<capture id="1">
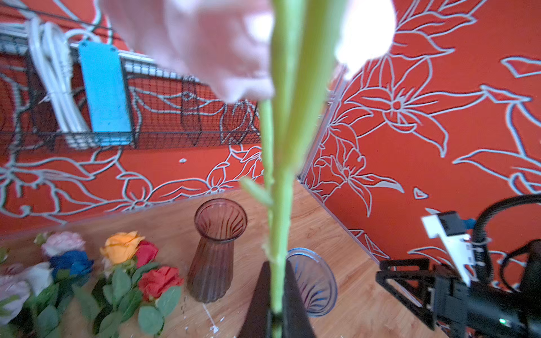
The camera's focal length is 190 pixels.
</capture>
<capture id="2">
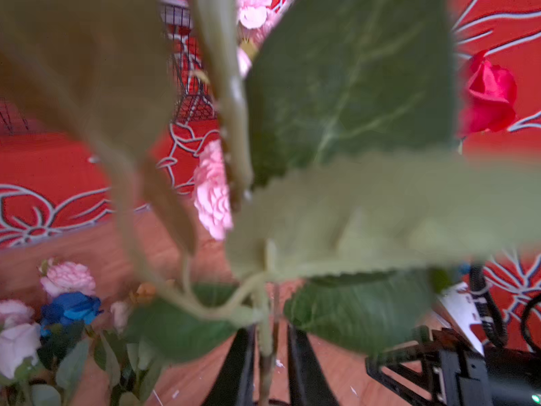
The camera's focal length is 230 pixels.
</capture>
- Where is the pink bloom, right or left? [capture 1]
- left
